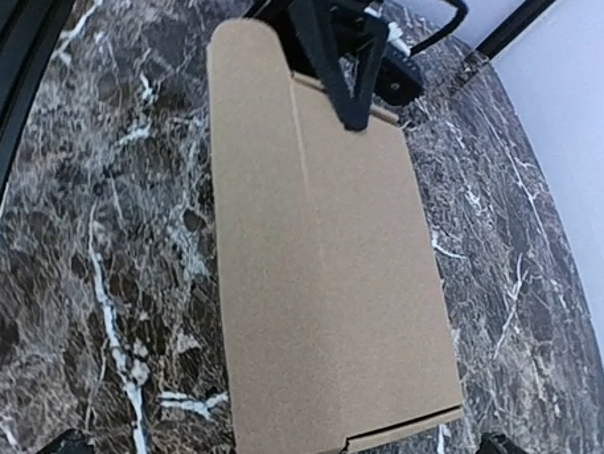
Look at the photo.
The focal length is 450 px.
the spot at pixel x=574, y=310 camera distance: 53.6 centimeters
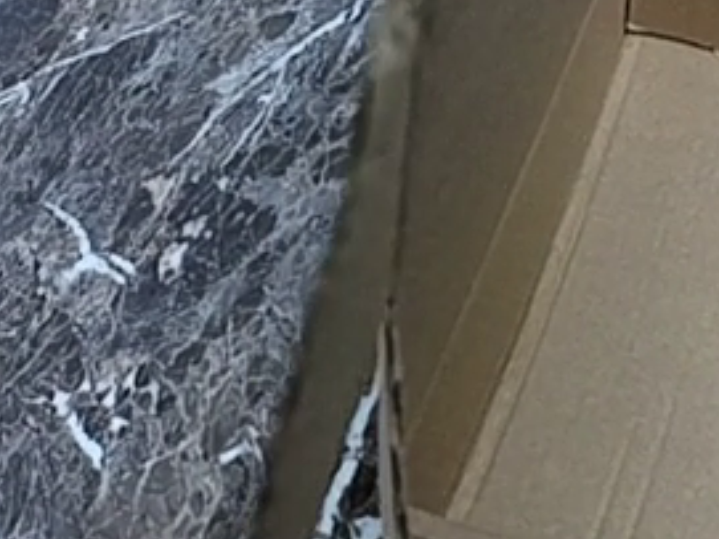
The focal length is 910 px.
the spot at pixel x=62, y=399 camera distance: 32.1 centimeters
